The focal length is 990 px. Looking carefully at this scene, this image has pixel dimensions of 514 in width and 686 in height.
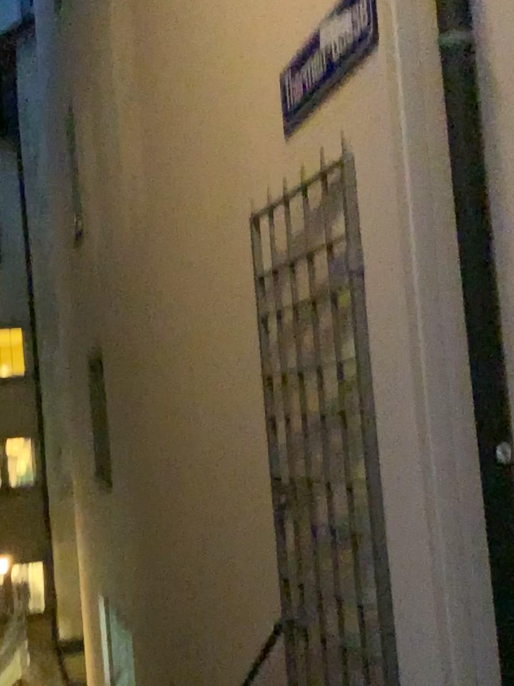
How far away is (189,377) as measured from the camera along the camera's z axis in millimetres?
4850

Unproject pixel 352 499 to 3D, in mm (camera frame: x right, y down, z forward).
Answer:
(301, 492, 3119)

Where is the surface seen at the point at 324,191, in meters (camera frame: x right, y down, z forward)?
(0.22, -0.49, 3.24)

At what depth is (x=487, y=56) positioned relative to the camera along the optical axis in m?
2.82

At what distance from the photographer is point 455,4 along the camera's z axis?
2661 millimetres

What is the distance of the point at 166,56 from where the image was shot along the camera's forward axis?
15.3ft

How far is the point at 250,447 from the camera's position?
4678 mm

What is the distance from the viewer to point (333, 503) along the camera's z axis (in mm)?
3342

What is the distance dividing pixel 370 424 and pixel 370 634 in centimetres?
66

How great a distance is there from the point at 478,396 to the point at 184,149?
8.12 ft

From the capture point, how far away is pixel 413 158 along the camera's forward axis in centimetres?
265

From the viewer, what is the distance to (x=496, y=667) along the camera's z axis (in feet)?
8.18

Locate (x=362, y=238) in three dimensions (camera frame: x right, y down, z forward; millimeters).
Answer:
(306, -307, 2935)

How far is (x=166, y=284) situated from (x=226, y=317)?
0.46 metres

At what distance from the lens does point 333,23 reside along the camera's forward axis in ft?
9.75
